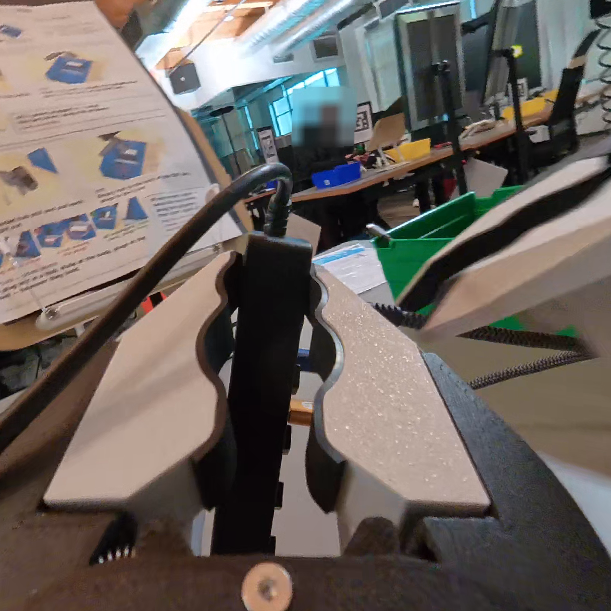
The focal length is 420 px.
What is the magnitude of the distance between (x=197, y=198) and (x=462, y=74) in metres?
1.183

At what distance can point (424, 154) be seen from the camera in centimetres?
314.0

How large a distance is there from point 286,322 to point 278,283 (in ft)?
0.039

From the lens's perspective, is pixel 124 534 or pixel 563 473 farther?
pixel 563 473

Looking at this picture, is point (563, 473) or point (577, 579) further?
point (563, 473)

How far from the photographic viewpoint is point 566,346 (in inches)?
10.68

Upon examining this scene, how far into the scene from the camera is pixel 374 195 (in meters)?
2.685

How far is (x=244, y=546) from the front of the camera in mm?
137

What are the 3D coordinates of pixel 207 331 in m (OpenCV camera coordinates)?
(-0.024, 0.006, 0.097)

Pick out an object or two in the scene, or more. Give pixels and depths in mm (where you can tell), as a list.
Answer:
- black USB hub (264, 373): 128 mm
- black cable (153, 270)
- stand (35, 156): 436 mm
- green bin (419, 259)

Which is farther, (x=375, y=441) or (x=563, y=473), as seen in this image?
(x=563, y=473)

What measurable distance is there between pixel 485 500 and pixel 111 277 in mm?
429

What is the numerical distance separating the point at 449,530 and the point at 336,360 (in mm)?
40

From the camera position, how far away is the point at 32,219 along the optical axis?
0.413 m

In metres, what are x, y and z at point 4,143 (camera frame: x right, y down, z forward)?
(-0.326, -0.175, 0.428)

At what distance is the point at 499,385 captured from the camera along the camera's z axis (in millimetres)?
350

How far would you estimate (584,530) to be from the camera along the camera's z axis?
0.210ft

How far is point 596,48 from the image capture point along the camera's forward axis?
469.4 cm
